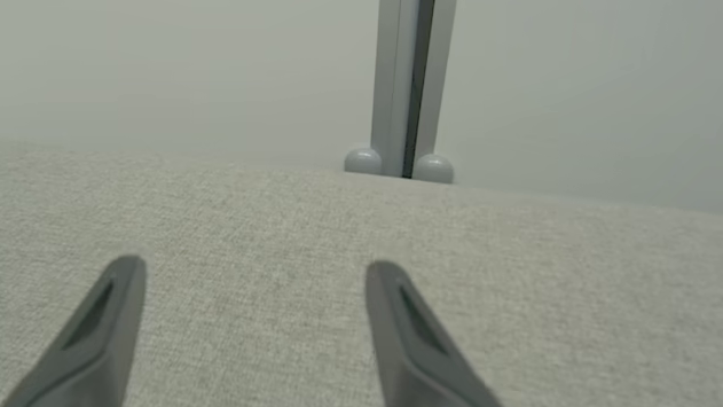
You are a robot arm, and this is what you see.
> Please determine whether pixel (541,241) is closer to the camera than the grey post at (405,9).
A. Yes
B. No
A
